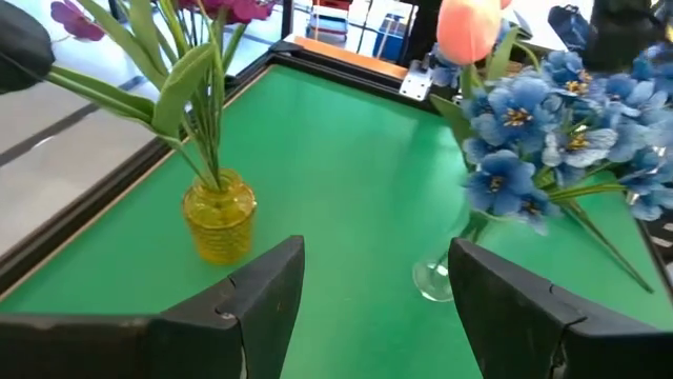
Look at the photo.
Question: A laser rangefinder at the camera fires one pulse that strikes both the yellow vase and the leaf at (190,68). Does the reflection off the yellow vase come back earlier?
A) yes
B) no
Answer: B

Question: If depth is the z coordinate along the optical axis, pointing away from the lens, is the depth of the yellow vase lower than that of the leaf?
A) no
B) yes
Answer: A

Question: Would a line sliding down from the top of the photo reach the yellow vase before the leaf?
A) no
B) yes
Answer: A

